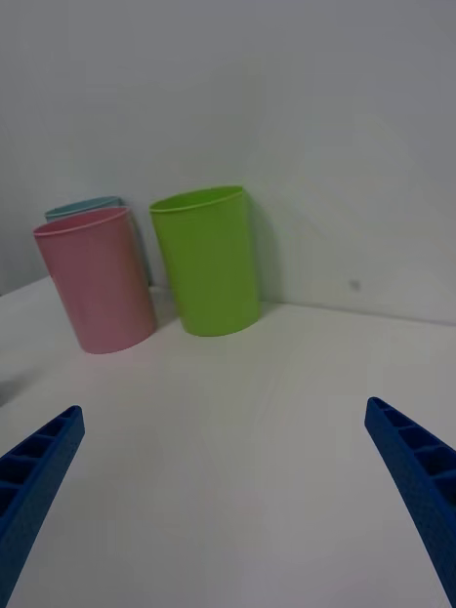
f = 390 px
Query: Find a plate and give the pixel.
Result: I don't see any plate in this image.
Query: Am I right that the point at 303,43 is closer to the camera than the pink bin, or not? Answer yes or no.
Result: Yes
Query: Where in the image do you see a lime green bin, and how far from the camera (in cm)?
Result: 208,258, 57.1 cm
